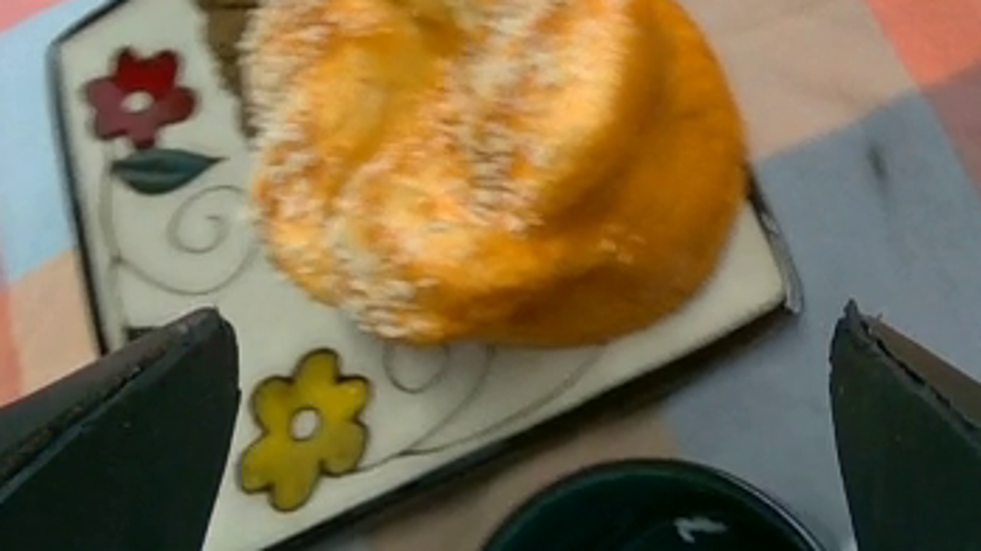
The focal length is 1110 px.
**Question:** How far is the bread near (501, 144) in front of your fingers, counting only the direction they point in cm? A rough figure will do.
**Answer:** About 8 centimetres.

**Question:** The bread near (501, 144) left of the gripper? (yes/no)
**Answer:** yes

